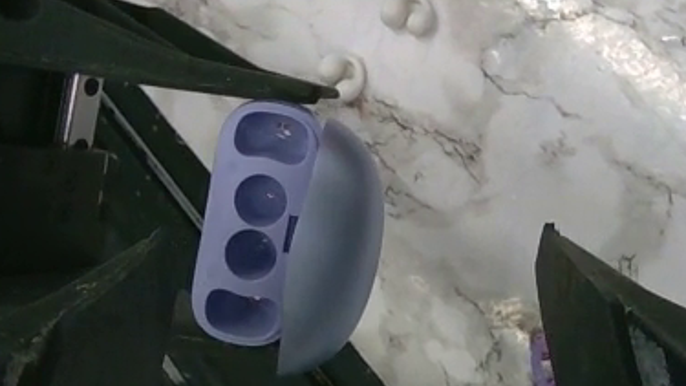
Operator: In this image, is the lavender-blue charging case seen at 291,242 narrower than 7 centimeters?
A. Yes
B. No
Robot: A.
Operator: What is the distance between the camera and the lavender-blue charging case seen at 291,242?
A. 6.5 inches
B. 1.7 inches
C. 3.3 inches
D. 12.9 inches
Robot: A.
